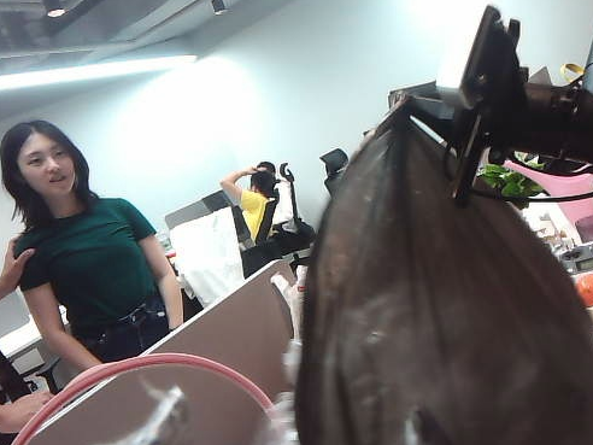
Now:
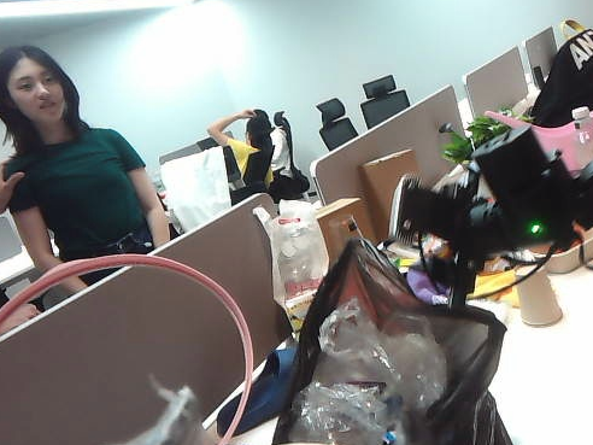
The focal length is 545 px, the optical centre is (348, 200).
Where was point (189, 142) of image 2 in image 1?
[194, 199]
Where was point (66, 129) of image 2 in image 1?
[76, 201]
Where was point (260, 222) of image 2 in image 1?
[279, 290]
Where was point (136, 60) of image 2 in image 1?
[139, 122]
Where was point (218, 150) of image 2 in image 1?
[227, 210]
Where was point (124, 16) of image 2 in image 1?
[125, 80]
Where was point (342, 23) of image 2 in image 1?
[340, 75]
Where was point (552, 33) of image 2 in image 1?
[547, 74]
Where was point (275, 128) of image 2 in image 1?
[280, 180]
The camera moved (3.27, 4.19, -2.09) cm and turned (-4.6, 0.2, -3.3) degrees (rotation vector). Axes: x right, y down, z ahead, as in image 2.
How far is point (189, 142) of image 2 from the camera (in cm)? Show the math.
In image 1: (194, 199)
Lens distortion: small
With the camera's turn undone = (194, 199) rotated by (4.6, -0.2, 3.3) degrees = (193, 146)
Disparity in x = 193 - 189 = 4 px, too small to triangulate
Depth by eye ≈ 555.8 cm
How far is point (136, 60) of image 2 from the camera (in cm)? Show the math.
In image 1: (139, 122)
Lens distortion: small
With the camera's turn undone = (139, 122) rotated by (4.6, -0.2, 3.3) degrees = (140, 64)
Disparity in x = 140 - 136 = 4 px, too small to triangulate
Depth by eye ≈ 539.3 cm
